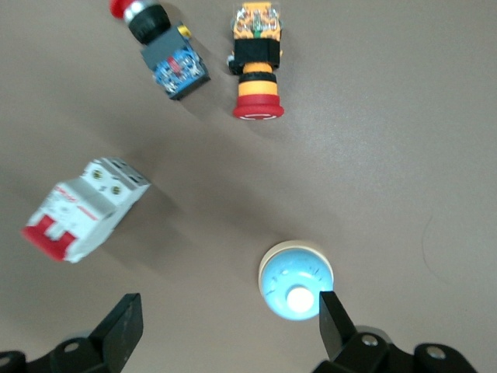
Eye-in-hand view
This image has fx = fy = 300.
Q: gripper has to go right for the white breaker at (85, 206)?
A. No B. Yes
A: A
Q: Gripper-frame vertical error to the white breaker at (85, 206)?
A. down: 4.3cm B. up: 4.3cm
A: B
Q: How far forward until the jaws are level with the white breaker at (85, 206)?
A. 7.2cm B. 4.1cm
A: B
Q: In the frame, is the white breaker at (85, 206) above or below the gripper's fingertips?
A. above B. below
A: A
